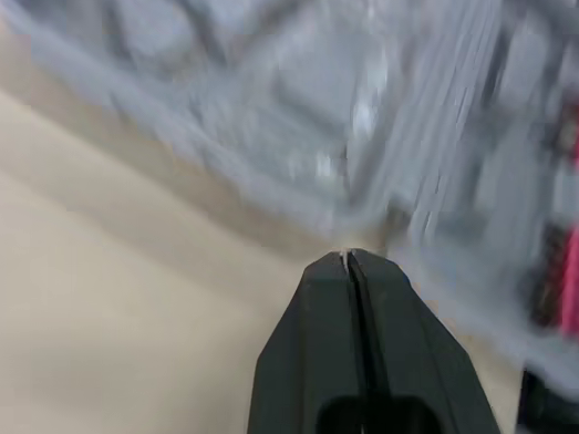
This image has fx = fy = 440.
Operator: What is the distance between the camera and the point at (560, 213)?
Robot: about 17.1 cm
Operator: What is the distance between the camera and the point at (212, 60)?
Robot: about 14.3 cm
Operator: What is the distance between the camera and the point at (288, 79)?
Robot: about 15.4 cm
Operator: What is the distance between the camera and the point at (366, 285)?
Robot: about 7.1 cm
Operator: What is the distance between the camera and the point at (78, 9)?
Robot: about 13.0 cm
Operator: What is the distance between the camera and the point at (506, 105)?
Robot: about 18.3 cm
